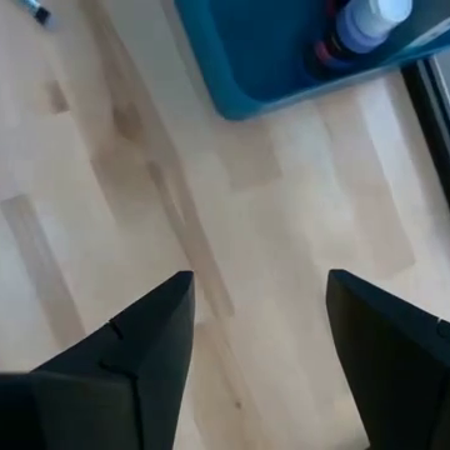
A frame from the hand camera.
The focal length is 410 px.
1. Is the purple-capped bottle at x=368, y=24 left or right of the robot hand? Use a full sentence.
To bring the tool in line with the purple-capped bottle at x=368, y=24, nudge it right.
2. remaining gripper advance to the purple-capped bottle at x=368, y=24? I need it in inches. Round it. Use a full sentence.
The gripper's remaining advance to be level with the purple-capped bottle at x=368, y=24 is 7 inches.
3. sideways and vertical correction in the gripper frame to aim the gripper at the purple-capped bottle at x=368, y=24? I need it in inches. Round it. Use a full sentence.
Aligning the claw with the purple-capped bottle at x=368, y=24 in the tool frame takes 3 inches to the right and 3 inches up.
